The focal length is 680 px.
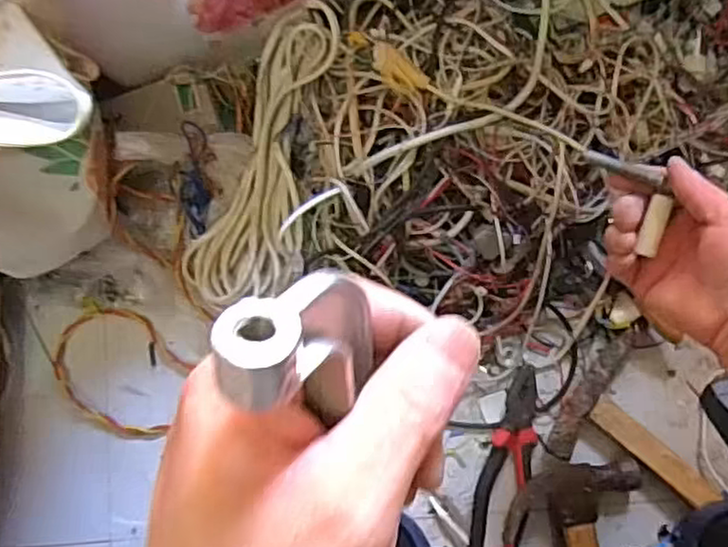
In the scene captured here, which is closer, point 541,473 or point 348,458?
point 348,458

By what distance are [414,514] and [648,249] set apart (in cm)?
35.4

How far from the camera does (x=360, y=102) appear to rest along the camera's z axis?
0.659 m

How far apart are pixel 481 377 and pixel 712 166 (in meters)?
0.318

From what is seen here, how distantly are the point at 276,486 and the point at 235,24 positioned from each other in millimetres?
593

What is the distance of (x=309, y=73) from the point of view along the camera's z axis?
2.198 ft

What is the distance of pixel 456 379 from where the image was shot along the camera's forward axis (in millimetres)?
189

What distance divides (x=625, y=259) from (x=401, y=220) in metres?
0.232

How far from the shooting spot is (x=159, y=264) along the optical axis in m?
0.790

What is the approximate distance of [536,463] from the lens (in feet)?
2.210

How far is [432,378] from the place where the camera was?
184 millimetres

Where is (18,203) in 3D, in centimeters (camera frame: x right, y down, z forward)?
(-30.0, -6.1, 60.2)

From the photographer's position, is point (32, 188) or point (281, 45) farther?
point (281, 45)

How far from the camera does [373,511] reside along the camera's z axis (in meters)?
0.168

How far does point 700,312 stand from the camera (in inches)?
18.14

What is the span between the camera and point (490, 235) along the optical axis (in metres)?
0.658

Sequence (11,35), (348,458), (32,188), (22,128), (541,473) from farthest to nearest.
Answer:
(541,473)
(32,188)
(11,35)
(22,128)
(348,458)

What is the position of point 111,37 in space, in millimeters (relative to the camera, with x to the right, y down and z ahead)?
(-236, -221, 649)

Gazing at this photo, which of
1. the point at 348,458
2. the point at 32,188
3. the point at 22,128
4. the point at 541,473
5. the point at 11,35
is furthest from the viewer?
the point at 541,473

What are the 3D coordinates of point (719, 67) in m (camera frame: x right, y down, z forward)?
(0.371, -0.214, 0.703)

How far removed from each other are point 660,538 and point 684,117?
42.4 cm

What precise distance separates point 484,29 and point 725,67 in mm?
262
